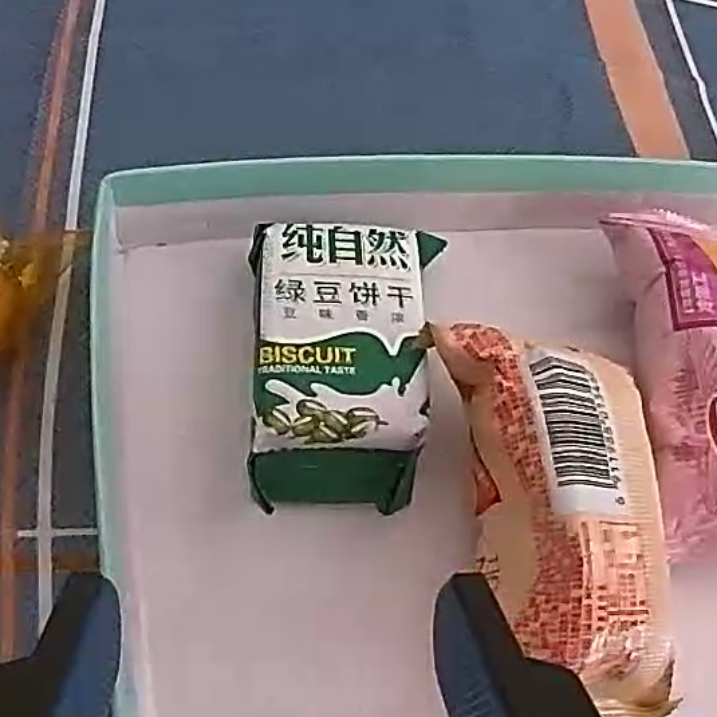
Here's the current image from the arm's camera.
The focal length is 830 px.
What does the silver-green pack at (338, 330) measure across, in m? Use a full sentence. The real-world width of the silver-green pack at (338, 330) is close to 0.040 metres.
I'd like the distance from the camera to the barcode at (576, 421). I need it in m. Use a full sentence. The estimated depth of the barcode at (576, 421) from the camera is 0.170 metres.
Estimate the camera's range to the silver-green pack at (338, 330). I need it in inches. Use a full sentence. The silver-green pack at (338, 330) appears at a camera distance of 7.6 inches.
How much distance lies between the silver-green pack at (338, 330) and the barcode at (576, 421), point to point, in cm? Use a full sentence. distance from the silver-green pack at (338, 330) to the barcode at (576, 421) is roughly 5.9 centimetres
